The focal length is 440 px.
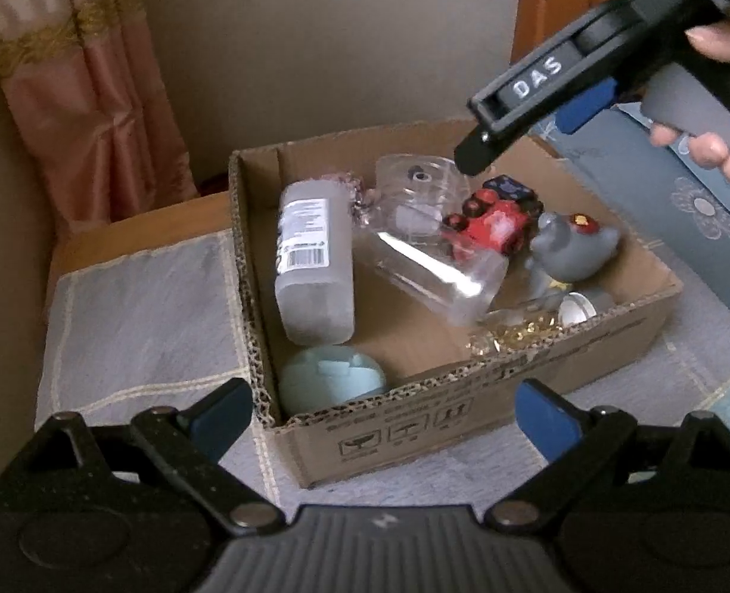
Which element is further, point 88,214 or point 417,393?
point 88,214

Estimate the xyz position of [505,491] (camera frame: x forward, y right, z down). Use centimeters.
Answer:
(22.5, 7.8, 11.1)

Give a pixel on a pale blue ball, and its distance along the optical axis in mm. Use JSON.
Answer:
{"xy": [329, 385], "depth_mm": 232}

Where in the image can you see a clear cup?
(438, 271)

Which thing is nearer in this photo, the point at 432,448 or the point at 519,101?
the point at 519,101

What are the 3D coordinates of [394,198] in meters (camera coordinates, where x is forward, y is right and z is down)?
(0.353, 0.023, -0.079)

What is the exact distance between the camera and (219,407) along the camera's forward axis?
11.8cm

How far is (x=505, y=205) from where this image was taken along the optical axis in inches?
12.96

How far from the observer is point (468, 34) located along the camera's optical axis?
83.7 centimetres

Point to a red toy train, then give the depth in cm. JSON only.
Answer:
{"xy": [491, 224], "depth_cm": 30.7}

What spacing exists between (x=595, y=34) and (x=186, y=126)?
35.02 inches

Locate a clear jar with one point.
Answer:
(420, 182)

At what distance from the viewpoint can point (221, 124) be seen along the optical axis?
86.2cm

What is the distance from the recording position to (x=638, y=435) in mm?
80

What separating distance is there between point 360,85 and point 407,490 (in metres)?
0.860

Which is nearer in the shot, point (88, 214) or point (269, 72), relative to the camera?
point (88, 214)

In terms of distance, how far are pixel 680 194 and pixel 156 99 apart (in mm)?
886

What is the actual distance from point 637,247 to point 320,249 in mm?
207

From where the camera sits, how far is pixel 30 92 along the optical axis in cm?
41.9

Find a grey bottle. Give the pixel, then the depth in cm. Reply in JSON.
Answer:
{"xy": [313, 260], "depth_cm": 23.4}

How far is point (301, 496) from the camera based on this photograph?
22.5cm

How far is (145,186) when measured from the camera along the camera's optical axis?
0.624 meters

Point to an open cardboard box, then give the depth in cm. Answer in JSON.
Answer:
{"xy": [484, 403], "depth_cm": 21.8}
